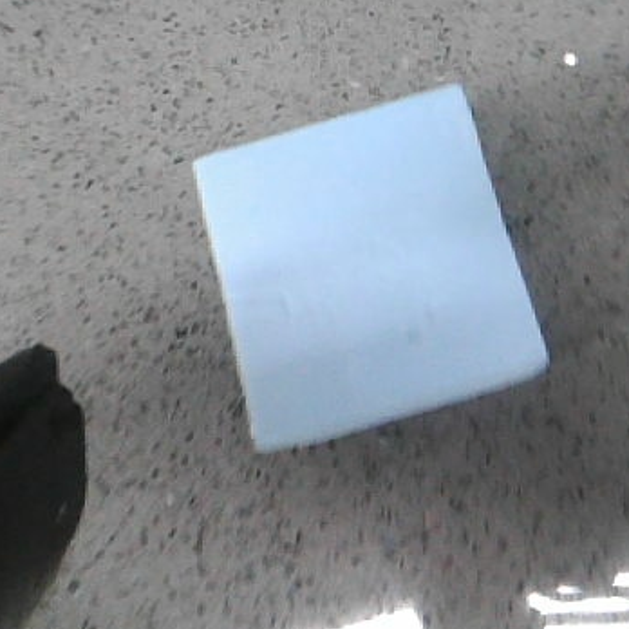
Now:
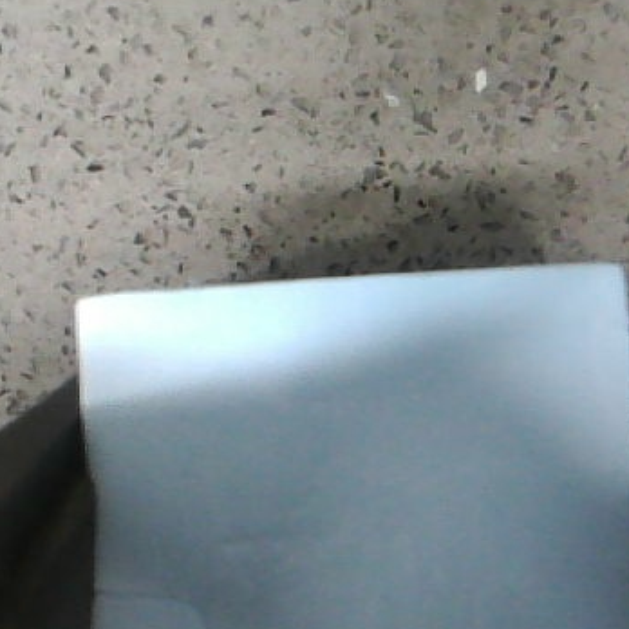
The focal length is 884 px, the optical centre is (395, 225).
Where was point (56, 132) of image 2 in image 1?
[151, 142]
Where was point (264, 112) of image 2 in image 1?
[277, 107]
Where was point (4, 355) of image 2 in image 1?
[138, 282]
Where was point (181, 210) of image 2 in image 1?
hidden
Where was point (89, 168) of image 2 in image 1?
[174, 160]
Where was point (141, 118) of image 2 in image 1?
[202, 124]
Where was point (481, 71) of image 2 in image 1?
[405, 56]
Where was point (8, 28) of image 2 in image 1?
[112, 87]
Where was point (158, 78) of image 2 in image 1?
[208, 98]
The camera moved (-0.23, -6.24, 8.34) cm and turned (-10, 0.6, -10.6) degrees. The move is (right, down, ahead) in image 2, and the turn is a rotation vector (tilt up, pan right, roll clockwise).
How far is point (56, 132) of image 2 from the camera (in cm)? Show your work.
Same point in image 1: (151, 142)
Lens distortion: small
Corrected for the turn = (151, 142) rotated by (10, -0.6, 10.6) degrees = (167, -64)
Parallax in y = -64 - 132 = -196 px
Pixels from centre = -64 - 225 = -289 px
Depth = (focal length * move down - pixels from centre * move ahead) / parallax = (884 * (-6.24) - (-289) * 8.34) / (-196) = (-5516.16 - (-2410.26)) / (-196) = -3105.9 / (-196) = 15.8 cm
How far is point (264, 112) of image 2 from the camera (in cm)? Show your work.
Same point in image 1: (277, 107)
Lens distortion: small
Corrected for the turn = (277, 107) rotated by (10, -0.6, 10.6) degrees = (302, -77)
Parallax in y = -77 - 112 = -189 px
Pixels from centre = -77 - 225 = -302 px
Depth = (focal length * move down - pixels from centre * move ahead) / parallax = (884 * (-6.24) - (-302) * 8.34) / (-189) = (-5516.16 - (-2518.68)) / (-189) = -2997.48 / (-189) = 15.9 cm
